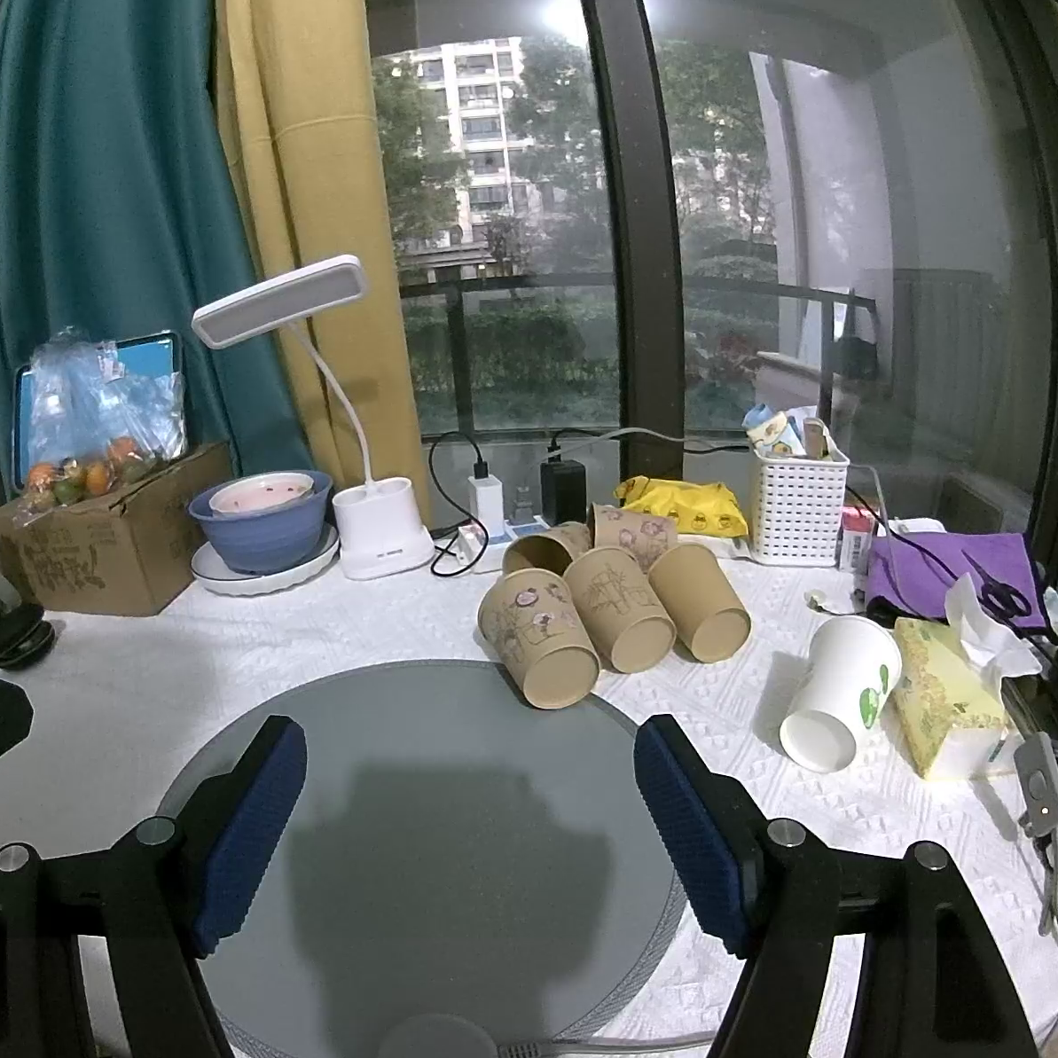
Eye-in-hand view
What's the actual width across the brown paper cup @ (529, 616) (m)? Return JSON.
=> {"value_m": 0.059}
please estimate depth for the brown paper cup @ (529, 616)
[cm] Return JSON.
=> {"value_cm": 36.0}
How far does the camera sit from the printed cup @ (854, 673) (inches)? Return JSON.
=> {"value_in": 10.2}
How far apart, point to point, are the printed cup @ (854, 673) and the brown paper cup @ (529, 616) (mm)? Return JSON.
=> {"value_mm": 214}
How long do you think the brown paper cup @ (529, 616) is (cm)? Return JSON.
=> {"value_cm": 10.2}
